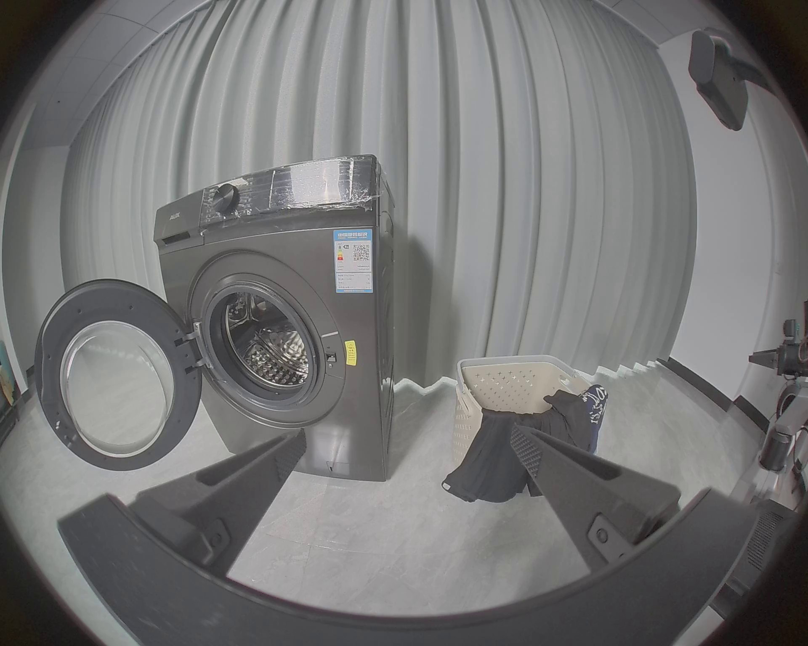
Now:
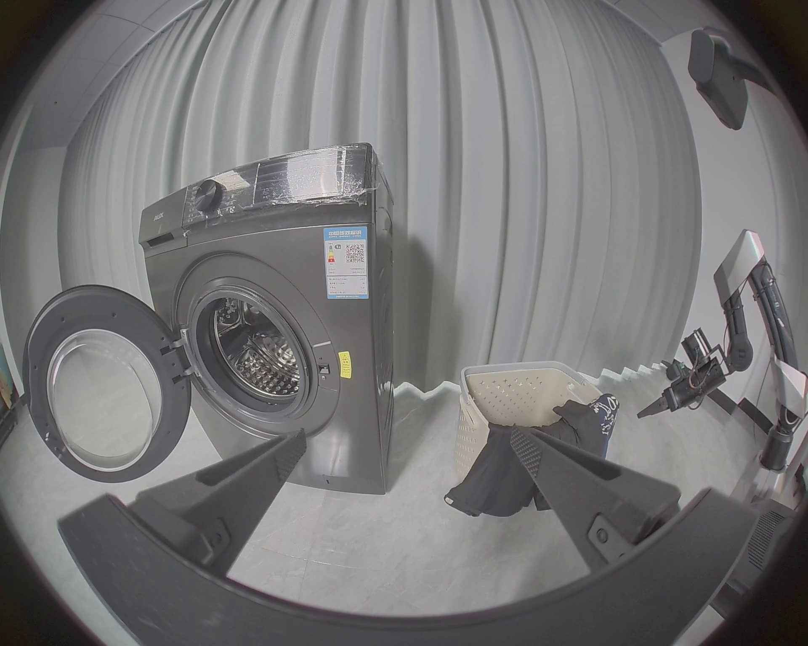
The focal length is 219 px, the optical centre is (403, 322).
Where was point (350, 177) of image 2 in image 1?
[357, 185]
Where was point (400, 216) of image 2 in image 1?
[401, 218]
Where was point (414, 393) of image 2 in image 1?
[414, 389]
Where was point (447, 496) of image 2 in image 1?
[444, 482]
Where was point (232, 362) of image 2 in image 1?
[240, 355]
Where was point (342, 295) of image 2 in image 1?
[349, 289]
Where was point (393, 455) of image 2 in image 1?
[393, 445]
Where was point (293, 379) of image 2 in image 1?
[298, 372]
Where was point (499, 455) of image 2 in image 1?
[492, 440]
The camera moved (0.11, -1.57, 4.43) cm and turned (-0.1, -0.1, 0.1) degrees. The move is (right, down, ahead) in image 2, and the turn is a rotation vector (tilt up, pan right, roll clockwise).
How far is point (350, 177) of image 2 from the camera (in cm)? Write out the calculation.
Same point in image 1: (357, 185)
Lens distortion: too large to triangulate
Depth by eye ≈ 27.3 cm
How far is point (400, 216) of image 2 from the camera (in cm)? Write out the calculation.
Same point in image 1: (401, 218)
Lens distortion: small
Without the rotation = (401, 218) rotated by (0.1, 0.1, -0.1) degrees = (401, 218)
Disparity in y = 218 - 216 = 2 px, too small to triangulate
Depth by eye ≈ 80.7 cm
